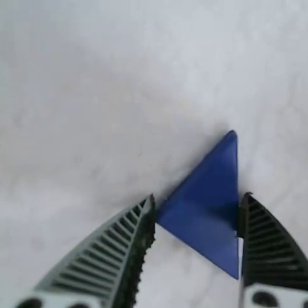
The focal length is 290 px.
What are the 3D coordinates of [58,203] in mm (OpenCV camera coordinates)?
(-38, 20, 118)

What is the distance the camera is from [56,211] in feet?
0.39

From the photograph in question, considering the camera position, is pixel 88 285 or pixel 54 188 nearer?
pixel 88 285

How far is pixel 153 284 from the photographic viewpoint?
13.1cm

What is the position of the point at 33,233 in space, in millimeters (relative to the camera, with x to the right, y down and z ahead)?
(-49, 32, 122)

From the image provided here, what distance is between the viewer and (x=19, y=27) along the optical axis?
98 mm

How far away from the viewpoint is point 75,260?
8.9 cm

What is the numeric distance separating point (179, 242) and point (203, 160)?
0.04 m

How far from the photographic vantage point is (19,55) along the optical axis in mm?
100

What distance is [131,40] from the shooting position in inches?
3.88

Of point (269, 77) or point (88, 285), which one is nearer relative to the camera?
point (88, 285)

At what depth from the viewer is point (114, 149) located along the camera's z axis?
11.0cm

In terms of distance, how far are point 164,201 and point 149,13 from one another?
6.9cm

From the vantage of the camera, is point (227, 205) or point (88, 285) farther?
point (227, 205)

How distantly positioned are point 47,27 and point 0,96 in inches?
1.14

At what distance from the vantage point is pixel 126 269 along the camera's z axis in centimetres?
8.8

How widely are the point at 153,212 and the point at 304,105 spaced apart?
7.0cm
